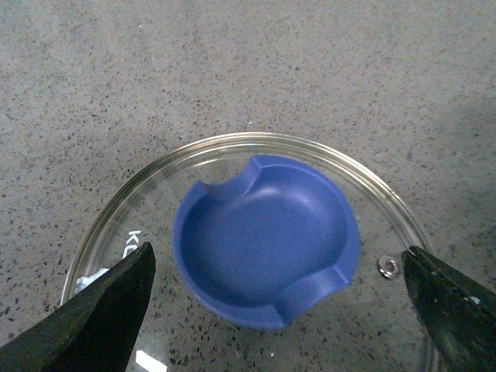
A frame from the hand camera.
How far is the blue knob from where the picture was taken? Answer in mm. Reply in plain English.
=> Around 101 mm.
